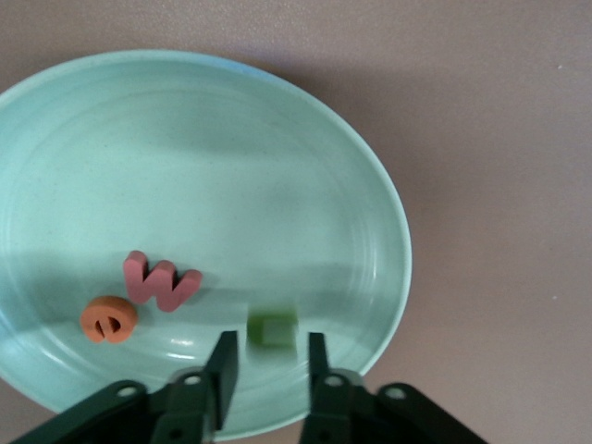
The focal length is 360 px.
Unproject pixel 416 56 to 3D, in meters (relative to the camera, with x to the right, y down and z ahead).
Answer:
(0.049, -0.070, 0.149)

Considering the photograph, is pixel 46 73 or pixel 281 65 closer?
pixel 46 73

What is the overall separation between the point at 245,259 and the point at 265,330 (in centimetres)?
4.2

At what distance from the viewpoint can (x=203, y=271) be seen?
179mm

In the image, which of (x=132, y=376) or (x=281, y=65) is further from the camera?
(x=132, y=376)

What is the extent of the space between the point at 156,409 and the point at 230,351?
3.8 cm

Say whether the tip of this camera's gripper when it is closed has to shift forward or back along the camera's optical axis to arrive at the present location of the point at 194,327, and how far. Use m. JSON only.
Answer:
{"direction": "forward", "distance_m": 0.028}

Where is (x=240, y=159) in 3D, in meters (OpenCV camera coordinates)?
(-0.025, -0.028, 0.156)

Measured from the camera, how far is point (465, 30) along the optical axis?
0.146m

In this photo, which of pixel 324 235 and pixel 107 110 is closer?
pixel 107 110

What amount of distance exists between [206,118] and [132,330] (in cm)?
11.5

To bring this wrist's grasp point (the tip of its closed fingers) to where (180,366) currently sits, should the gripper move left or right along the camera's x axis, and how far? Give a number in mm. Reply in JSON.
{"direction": "left", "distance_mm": 55}

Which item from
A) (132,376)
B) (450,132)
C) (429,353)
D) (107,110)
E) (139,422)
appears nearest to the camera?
(139,422)

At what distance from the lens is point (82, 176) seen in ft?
0.501

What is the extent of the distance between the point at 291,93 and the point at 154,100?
0.056m

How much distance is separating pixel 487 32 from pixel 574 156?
0.259 feet

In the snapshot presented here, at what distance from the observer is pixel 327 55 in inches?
5.73

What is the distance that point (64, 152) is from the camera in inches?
5.75

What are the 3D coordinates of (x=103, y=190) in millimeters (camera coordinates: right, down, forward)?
(-86, -15, 156)

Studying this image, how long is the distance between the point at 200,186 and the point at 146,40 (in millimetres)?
61

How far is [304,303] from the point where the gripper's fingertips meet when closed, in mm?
35

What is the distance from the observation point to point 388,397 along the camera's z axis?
10.7 cm

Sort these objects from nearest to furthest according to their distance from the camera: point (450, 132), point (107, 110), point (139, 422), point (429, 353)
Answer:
point (139, 422) < point (107, 110) < point (450, 132) < point (429, 353)

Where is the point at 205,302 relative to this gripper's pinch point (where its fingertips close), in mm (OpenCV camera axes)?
(-37, -18, 23)

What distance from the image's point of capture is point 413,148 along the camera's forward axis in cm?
16.5

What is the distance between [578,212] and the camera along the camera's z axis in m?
0.188

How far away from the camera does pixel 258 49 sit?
142 mm
